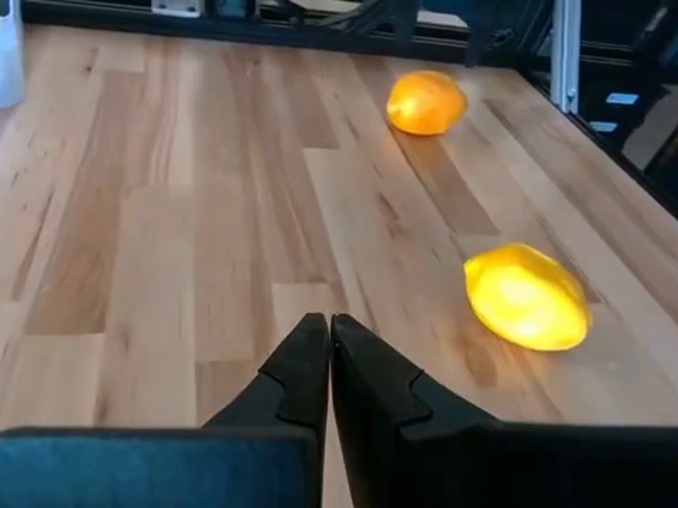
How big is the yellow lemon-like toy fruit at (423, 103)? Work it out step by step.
Physical size: about 7.0 cm
Opposite edges: (387, 103), (466, 103)
Size in pixels = 466 - 387 = 79 px
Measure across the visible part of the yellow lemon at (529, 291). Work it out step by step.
Physical size: about 5.0 cm
Opposite edges: (503, 337), (549, 258)
Size in pixels = sqrt((549 - 503)^2 + (337 - 258)^2) = 91 px
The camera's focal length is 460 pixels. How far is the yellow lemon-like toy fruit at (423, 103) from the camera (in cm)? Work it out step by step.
Distance from the camera = focal length * physical size / size in pixels = 460 * 7.0 / 79 = 40.8 cm
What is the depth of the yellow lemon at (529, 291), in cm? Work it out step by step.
Distance from the camera = focal length * physical size / size in pixels = 460 * 5.0 / 91 = 25.3 cm
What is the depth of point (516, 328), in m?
0.246
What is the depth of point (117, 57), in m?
0.433
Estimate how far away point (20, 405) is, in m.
0.196
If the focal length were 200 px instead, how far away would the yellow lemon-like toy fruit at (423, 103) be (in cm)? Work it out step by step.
Distance from the camera = focal length * physical size / size in pixels = 200 * 7.0 / 79 = 17.7 cm
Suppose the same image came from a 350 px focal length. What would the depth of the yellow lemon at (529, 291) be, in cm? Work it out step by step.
Distance from the camera = focal length * physical size / size in pixels = 350 * 5.0 / 91 = 19.2 cm
